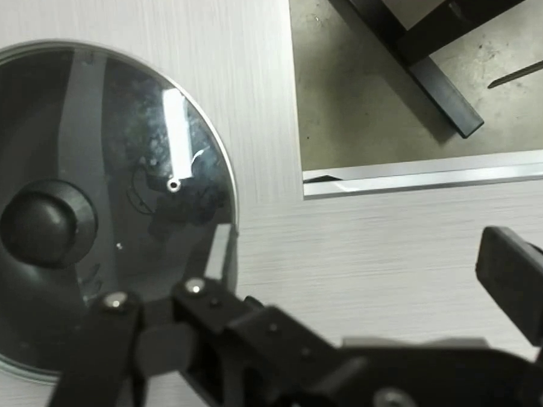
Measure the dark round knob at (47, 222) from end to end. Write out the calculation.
Physical size ≈ 5.4 cm
Opposite edges: (43, 266), (52, 180)
Size in pixels = √((52 − 43)² + (266 − 180)²) = 86 px
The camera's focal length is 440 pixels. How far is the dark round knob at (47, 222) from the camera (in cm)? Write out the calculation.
Distance from the camera = focal length × physical size ÷ size in pixels = 440 × 5.4 ÷ 86 = 27.6 cm
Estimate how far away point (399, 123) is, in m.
1.355
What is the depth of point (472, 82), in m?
1.325
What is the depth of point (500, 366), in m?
0.091
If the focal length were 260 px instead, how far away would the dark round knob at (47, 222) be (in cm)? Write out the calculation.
Distance from the camera = focal length × physical size ÷ size in pixels = 260 × 5.4 ÷ 86 = 16.3 cm
